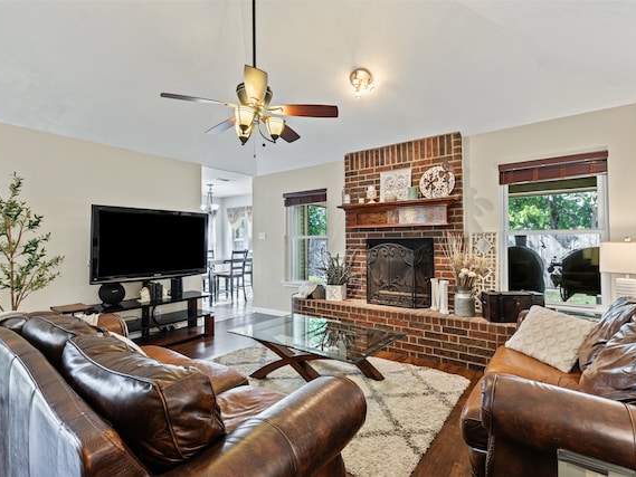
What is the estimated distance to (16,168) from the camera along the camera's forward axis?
11.4 feet

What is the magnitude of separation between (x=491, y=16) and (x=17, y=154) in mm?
4598

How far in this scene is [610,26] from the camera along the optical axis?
7.28 feet

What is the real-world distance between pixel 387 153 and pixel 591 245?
240 centimetres

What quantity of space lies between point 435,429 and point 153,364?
1.86 meters

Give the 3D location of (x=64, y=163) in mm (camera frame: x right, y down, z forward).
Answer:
(-2850, -843, 3792)

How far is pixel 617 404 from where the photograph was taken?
3.59 feet

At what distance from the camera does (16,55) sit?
113 inches

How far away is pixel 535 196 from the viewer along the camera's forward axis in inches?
136

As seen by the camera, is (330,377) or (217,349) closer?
(330,377)

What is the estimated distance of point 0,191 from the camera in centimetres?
338

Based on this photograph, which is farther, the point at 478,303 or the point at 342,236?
the point at 342,236

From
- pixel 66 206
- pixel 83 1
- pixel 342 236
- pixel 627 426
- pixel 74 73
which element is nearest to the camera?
pixel 627 426

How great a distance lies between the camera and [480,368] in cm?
314

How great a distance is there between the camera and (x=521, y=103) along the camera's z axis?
3.21 metres

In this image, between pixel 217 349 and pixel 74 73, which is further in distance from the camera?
pixel 217 349

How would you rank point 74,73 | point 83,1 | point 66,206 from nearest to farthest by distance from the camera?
point 83,1 → point 74,73 → point 66,206

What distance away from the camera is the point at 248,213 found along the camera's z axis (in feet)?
28.6

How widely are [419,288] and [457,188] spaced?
4.12ft

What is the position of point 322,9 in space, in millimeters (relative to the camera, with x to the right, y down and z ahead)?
(41, -1907, 2754)

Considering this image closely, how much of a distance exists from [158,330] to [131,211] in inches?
61.4

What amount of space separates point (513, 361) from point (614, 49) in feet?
7.89

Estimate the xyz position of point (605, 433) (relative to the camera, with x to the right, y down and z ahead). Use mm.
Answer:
(904, 615, 1019)
